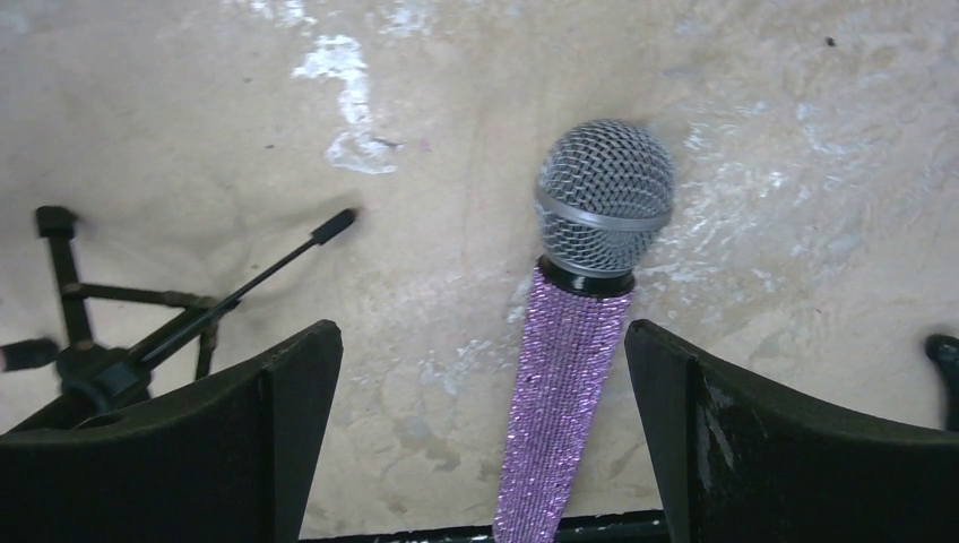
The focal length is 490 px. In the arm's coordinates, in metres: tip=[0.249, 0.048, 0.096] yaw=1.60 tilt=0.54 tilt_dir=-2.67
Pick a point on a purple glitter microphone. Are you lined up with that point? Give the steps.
Purple glitter microphone: at (604, 189)
Where the gripper would land: (531, 240)
Offset right in the picture ≈ 0.031 m
Offset up in the picture ≈ 0.037 m
Picture right, in the arm's axes = (cos(yaw), sin(yaw)) = (cos(1.60), sin(1.60)) = (-0.029, 1.000)
Picture up, in the arm's axes = (-sin(yaw), cos(yaw)) = (-1.000, -0.029)
Move = offset right × picture right + offset up × picture up = 0.031 × (-0.029, 1.000) + 0.037 × (-1.000, -0.029) = (-0.038, 0.030) m
Goal = tip + move = (0.249, 0.048) + (-0.038, 0.030) = (0.211, 0.078) m
Distance to move = √((-0.038)² + 0.030²) = 0.048 m
Lined up (within 0.02 m)? 0.048 ≥ 0.02, so no
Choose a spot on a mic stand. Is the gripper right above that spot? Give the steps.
Mic stand: at (104, 373)
Where the gripper would land: (531, 240)
Offset right in the picture ≈ -0.157 m
Offset up in the picture ≈ -0.039 m
Picture right, in the arm's axes = (cos(yaw), sin(yaw)) = (cos(1.60), sin(1.60)) = (-0.029, 1.000)
Picture up, in the arm's axes = (-sin(yaw), cos(yaw)) = (-1.000, -0.029)
Move = offset right × picture right + offset up × picture up = -0.157 × (-0.029, 1.000) + (-0.039) × (-1.000, -0.029) = (0.044, -0.156) m
Goal = tip + move = (0.249, 0.048) + (0.044, -0.156) = (0.293, -0.108) m
Distance to move = √(0.044² + (-0.156)²) = 0.162 m
Lined up (within 0.02 m)? 0.162 ≥ 0.02, so no
